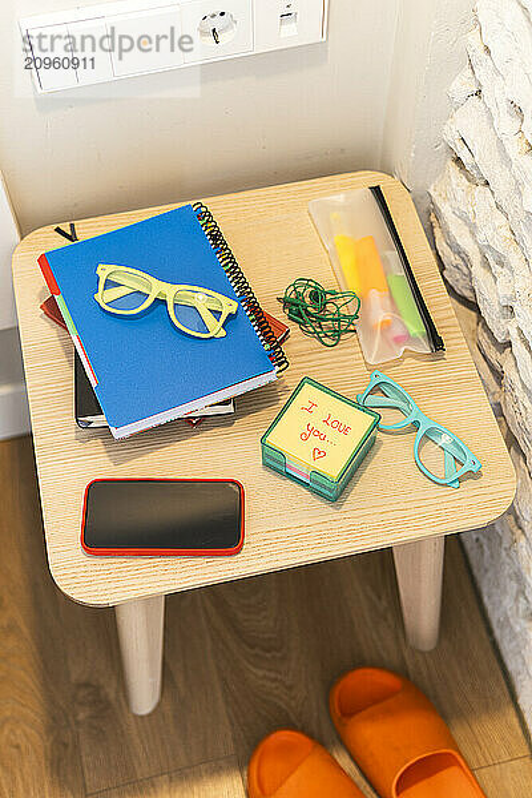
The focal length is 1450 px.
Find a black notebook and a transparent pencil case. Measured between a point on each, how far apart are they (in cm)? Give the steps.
Black notebook: pixel (95, 410), depth ≈ 140.3 cm
Transparent pencil case: pixel (375, 274), depth ≈ 150.0 cm
Offset in the image plane ≈ 31.3 cm
Depth offset = 150.0 − 140.3 = 9.7 cm
Straight-line distance = √(offset in the image plane² + depth offset²) = √(31.3² + 9.7²) = 32.8 cm
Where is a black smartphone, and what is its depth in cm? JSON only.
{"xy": [162, 518], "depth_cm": 136.6}
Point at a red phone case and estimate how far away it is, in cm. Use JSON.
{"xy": [162, 549], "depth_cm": 134.9}
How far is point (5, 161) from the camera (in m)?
1.505
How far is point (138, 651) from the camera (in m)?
1.561
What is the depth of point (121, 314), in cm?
140.6
